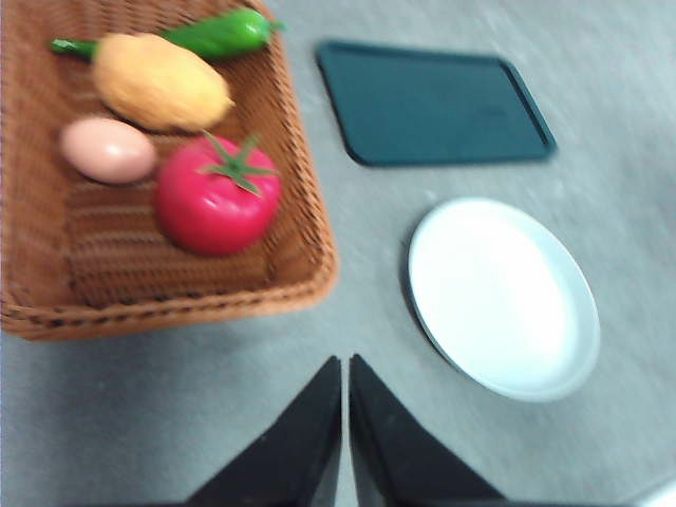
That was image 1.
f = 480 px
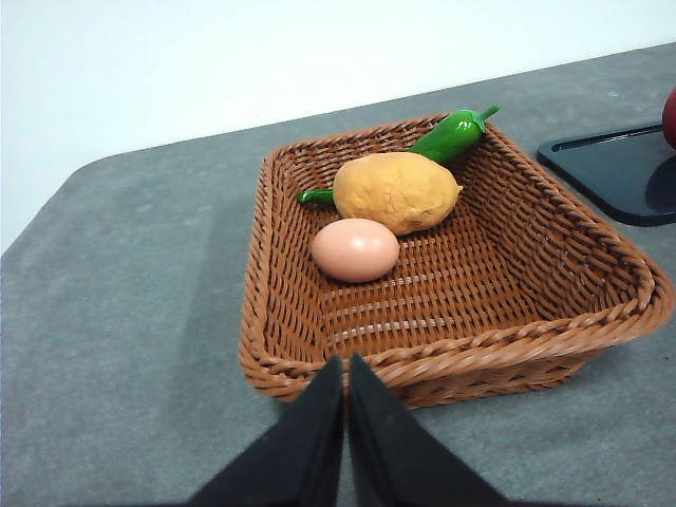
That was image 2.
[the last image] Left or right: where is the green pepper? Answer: right
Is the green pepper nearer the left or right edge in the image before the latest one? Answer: left
